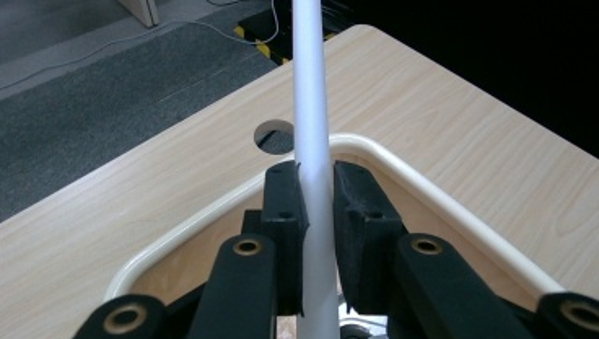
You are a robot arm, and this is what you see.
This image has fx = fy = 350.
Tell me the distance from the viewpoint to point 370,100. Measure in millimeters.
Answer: ~425 mm
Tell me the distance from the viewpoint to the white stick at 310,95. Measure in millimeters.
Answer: ~128 mm
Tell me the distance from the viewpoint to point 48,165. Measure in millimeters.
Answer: ~1081 mm
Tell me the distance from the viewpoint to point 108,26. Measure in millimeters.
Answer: ~1496 mm
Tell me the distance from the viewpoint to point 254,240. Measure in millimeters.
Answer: ~74 mm
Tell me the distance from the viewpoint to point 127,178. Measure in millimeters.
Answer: ~339 mm
